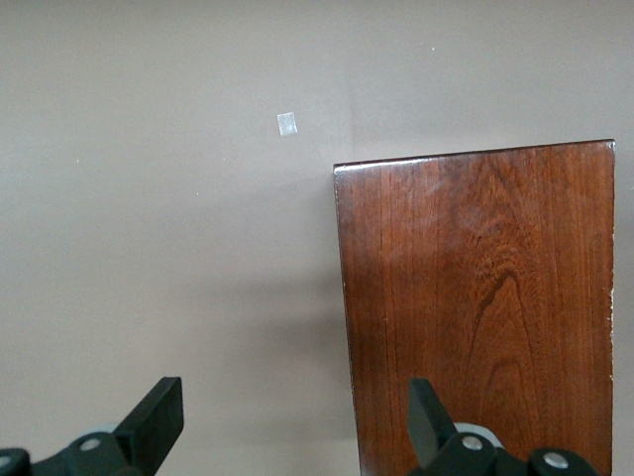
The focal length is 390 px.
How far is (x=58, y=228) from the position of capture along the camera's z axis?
1.896 feet

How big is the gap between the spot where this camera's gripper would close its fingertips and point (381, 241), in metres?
0.217

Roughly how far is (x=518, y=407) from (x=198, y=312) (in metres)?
0.443

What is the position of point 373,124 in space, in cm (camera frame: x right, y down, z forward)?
(7.7, -16.8, 54.8)

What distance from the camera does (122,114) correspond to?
1.814ft

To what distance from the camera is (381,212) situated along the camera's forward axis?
14.07 inches

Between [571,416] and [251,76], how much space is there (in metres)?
0.562

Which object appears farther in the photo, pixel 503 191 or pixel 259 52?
pixel 259 52

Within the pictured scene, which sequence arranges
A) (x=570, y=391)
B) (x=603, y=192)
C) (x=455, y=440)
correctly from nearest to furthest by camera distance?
1. (x=455, y=440)
2. (x=603, y=192)
3. (x=570, y=391)

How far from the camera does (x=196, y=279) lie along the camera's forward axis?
0.584 metres

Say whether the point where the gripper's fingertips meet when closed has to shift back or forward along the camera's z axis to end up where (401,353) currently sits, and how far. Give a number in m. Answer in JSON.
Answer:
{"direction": "forward", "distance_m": 0.211}

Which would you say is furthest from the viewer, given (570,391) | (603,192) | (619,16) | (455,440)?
(619,16)

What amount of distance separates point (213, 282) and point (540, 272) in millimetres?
434

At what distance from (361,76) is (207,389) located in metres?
0.528

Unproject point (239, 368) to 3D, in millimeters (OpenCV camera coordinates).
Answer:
(-127, 198, 602)

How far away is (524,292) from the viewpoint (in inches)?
14.34

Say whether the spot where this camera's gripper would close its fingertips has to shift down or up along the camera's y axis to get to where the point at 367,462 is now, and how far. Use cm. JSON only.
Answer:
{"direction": "down", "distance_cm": 16.4}

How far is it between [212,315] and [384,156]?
1.160 ft

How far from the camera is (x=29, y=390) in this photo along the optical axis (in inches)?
24.20

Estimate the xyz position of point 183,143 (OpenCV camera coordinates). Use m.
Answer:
(-0.198, -0.144, 0.557)

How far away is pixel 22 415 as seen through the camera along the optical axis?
0.620 meters

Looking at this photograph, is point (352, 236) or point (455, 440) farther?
point (352, 236)

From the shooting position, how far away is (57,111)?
1.818 ft

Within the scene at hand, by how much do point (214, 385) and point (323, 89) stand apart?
479 mm

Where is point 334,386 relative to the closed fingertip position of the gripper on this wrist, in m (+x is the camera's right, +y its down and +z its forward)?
(0.033, 0.164, 0.439)

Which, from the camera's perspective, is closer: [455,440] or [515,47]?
[455,440]

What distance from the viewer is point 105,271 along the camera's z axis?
0.585 meters
